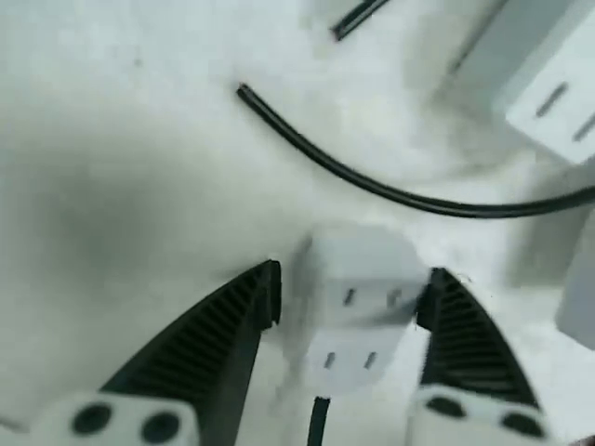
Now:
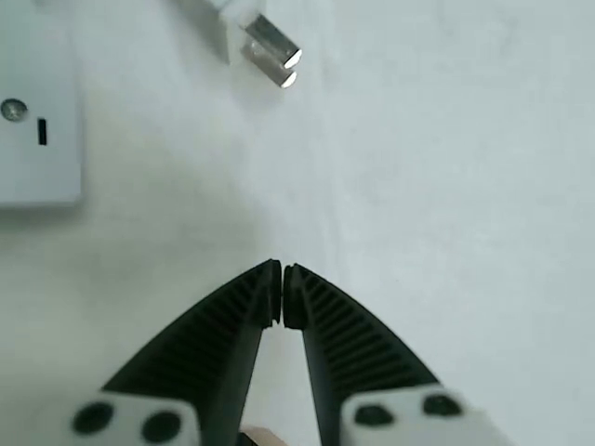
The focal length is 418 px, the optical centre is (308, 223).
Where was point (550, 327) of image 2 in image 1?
out of view
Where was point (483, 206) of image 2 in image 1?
out of view
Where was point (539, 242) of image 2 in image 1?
out of view
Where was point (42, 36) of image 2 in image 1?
out of view
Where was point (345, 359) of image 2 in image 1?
on the gripper
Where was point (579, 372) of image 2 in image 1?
out of view
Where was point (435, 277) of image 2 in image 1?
out of view
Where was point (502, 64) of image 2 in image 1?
out of view
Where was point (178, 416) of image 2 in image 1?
on the gripper
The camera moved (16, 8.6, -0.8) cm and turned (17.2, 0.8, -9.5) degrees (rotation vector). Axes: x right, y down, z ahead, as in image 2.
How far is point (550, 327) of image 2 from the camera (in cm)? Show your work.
Match in image 1: out of view, so can't triangulate
Estimated depth ≈ 15.8 cm
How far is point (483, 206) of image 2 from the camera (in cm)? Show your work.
Match in image 1: out of view, so can't triangulate
Estimated depth ≈ 14.3 cm
